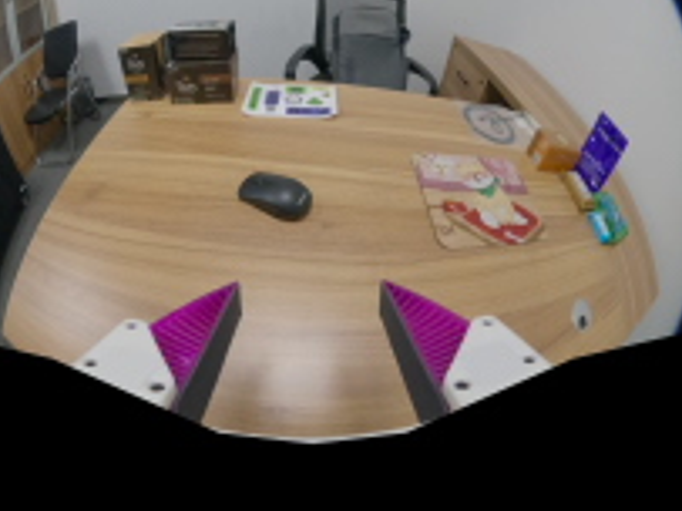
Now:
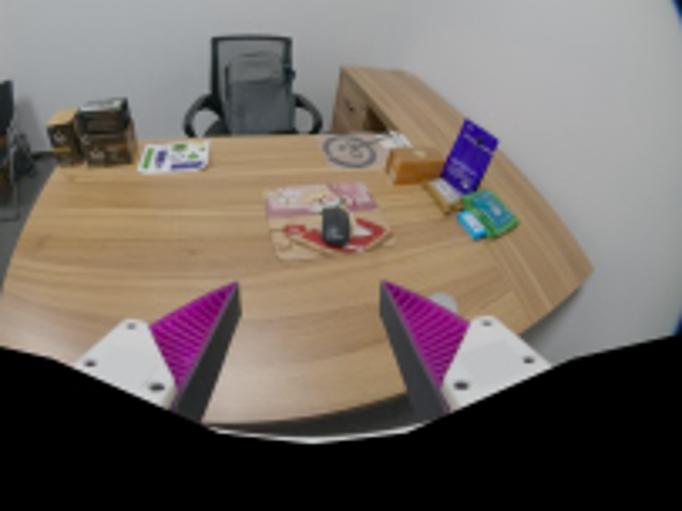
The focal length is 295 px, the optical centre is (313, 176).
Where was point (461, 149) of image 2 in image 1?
[594, 143]
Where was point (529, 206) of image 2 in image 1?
[630, 217]
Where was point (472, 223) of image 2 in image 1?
[600, 225]
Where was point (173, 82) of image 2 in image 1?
[265, 31]
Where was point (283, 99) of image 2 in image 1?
[397, 60]
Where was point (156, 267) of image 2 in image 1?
[272, 241]
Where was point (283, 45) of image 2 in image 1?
[397, 3]
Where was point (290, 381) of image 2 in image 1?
hidden
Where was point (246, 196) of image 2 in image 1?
[390, 158]
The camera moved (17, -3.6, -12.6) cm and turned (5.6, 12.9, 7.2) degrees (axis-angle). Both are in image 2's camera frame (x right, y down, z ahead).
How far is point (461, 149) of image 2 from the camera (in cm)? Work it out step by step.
In image 1: (594, 143)
Lens distortion: too large to triangulate
Depth by eye ≈ 74.7 cm
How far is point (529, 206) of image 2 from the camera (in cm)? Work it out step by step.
In image 1: (630, 217)
Lens distortion: too large to triangulate
Depth by eye ≈ 77.4 cm
